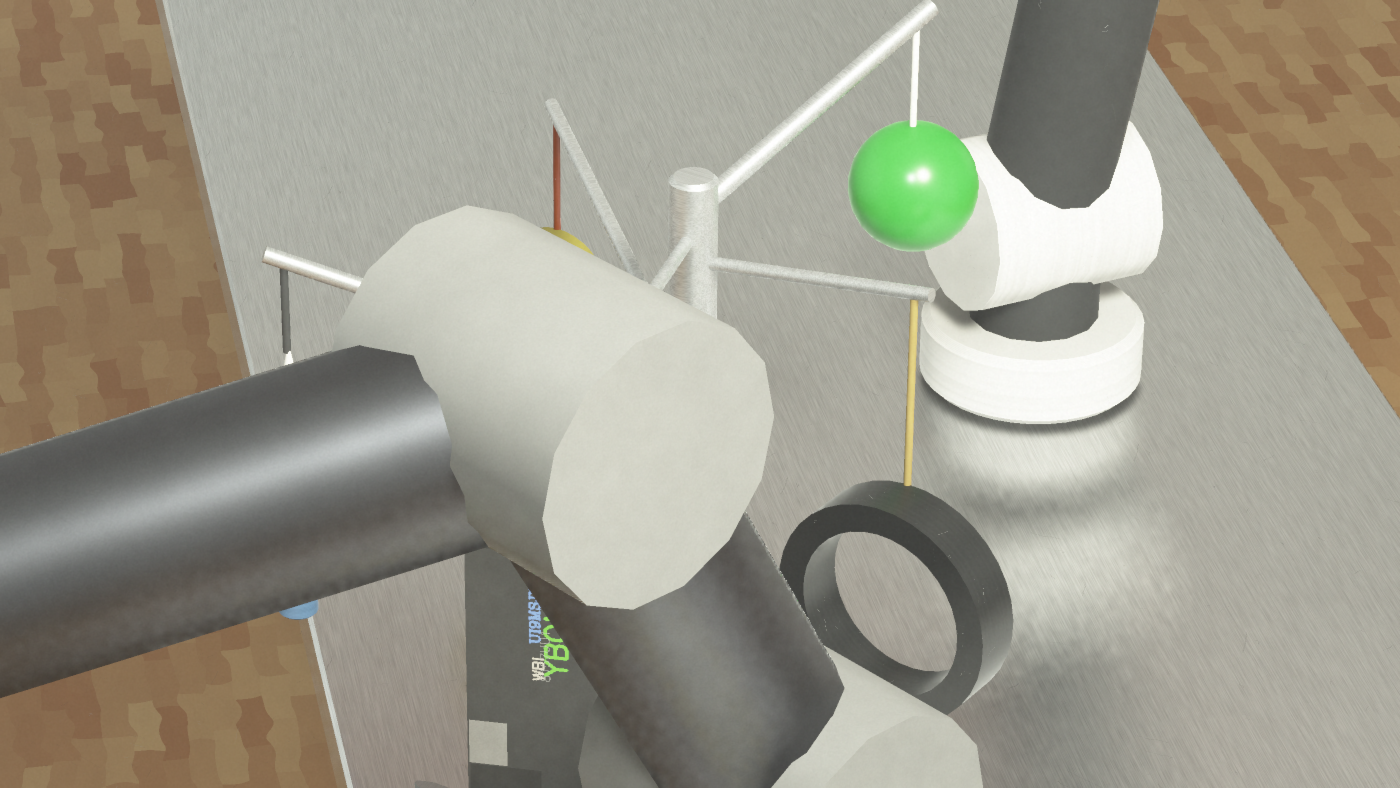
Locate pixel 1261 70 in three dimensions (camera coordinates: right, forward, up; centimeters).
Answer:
(51.6, 412.0, 29.7)

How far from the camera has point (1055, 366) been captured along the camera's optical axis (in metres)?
2.14

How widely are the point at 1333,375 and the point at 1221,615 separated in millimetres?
237

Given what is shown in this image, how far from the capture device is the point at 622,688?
146.2cm

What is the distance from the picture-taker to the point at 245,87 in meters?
2.48

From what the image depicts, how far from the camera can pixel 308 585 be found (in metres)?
1.38

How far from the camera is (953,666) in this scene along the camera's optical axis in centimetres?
185.2

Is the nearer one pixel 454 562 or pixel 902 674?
pixel 902 674

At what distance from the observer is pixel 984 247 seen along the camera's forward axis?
2120mm

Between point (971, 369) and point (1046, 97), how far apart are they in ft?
0.49

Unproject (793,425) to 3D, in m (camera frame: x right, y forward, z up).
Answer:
(0.045, 2.156, -0.015)

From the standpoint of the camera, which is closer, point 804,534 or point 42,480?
point 42,480

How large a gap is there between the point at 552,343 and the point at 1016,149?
782 mm

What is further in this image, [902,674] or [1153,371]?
[1153,371]

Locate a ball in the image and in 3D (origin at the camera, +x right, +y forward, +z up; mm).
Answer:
(913, 186), at (91, 1912, 88)

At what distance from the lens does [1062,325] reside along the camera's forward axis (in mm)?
2157

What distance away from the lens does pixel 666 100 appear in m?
2.47

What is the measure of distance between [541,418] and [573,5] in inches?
49.68
